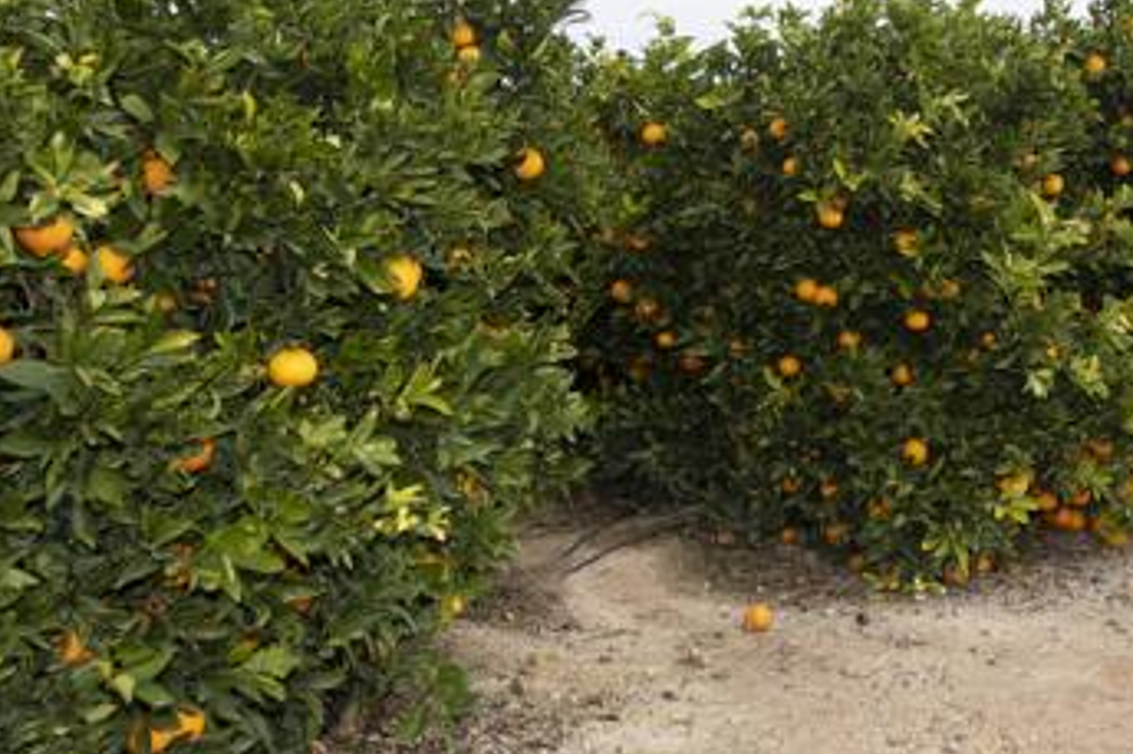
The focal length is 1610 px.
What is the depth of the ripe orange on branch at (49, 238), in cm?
263.7
